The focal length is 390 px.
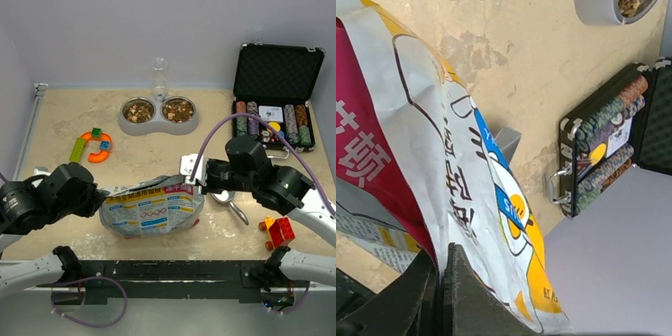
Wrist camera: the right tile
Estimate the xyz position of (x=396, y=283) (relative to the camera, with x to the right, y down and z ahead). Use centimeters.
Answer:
(-2.8, 3.0, 9.7)

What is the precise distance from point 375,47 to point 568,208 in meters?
0.73

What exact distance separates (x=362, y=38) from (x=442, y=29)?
10.05 inches

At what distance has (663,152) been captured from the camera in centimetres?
89.7

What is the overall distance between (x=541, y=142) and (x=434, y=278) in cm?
58.1

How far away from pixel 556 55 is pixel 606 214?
19.40 inches

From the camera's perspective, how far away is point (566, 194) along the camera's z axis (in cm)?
81.5

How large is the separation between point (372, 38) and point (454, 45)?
27.3cm

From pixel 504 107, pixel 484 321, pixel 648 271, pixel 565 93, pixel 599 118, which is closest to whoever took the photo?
pixel 484 321

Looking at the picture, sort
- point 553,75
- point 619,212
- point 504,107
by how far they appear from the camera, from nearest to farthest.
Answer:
point 504,107 → point 553,75 → point 619,212

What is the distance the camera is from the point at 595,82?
69.8cm

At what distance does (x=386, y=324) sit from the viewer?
0.235ft

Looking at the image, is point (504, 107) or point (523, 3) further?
point (504, 107)

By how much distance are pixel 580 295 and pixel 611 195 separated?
262 mm

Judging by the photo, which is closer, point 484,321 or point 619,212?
point 484,321

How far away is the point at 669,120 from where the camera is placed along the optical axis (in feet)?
2.70

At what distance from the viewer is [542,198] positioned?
814 millimetres

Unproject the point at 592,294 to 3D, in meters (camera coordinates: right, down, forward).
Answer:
(0.190, 0.274, 0.849)

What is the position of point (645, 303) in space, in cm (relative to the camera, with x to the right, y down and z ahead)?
(29.1, 28.2, 81.6)

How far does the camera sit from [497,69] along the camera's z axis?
1.661ft

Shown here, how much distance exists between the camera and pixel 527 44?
51.9 cm

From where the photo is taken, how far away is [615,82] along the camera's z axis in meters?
0.72

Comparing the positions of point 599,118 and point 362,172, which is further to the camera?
point 599,118
